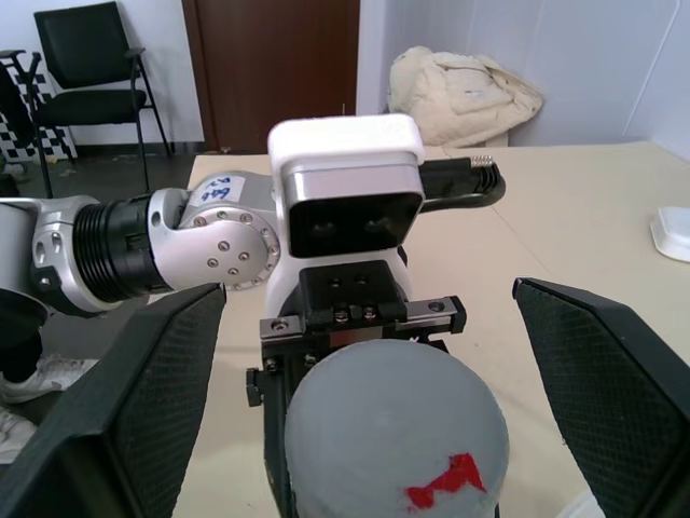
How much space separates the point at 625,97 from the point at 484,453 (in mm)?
1005

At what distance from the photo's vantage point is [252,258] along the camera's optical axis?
0.204 metres

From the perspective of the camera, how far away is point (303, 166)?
0.116 meters

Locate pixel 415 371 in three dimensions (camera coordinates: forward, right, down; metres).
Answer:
(0.091, 0.016, 0.024)

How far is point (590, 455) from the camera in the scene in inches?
2.95

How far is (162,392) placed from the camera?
67mm

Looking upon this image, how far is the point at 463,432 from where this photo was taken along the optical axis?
0.263 feet

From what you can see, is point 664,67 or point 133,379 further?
point 664,67

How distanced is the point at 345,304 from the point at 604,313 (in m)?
0.080

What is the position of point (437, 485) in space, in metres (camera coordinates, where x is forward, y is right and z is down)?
(0.072, 0.017, 0.038)

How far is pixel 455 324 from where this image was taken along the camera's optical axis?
15.2 centimetres

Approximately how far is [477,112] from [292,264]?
95.1 cm

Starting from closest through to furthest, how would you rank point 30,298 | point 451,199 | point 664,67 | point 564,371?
1. point 564,371
2. point 451,199
3. point 30,298
4. point 664,67

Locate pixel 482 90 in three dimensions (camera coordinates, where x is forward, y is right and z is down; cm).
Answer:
(97.3, 33.0, -38.6)

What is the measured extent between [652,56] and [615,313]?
0.965 m

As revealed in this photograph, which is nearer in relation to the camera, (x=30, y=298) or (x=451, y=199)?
(x=451, y=199)

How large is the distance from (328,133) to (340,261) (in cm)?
4.9

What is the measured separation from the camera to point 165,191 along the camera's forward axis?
8.18 inches

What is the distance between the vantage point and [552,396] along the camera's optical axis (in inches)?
3.47

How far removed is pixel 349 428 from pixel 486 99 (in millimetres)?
1028

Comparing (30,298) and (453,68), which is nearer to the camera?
(30,298)

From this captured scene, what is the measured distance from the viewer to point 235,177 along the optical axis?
8.20 inches

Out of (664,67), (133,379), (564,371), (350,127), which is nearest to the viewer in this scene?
(133,379)
